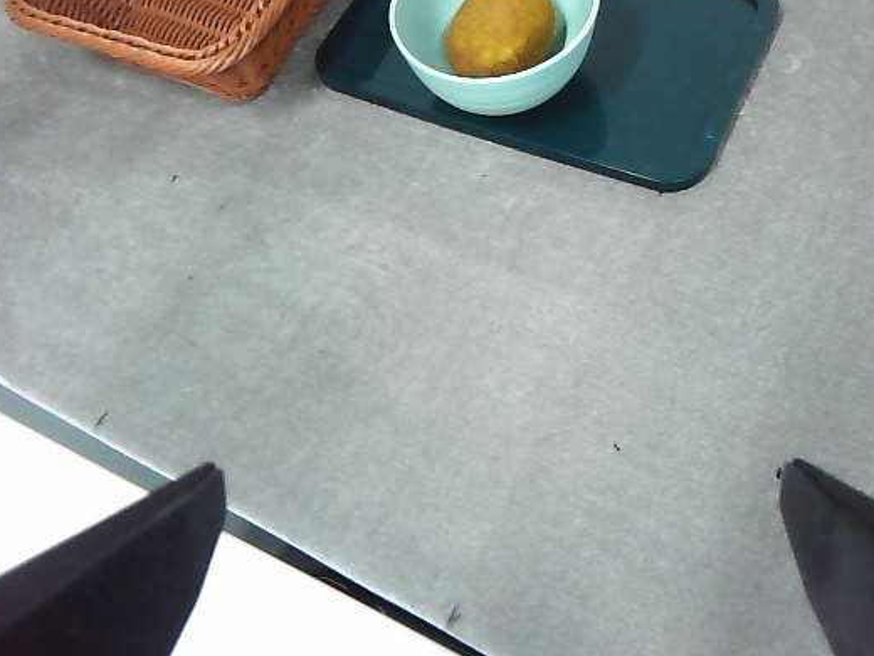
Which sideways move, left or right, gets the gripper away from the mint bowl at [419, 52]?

right

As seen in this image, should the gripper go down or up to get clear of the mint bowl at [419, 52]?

down

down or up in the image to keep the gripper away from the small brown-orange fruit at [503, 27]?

down

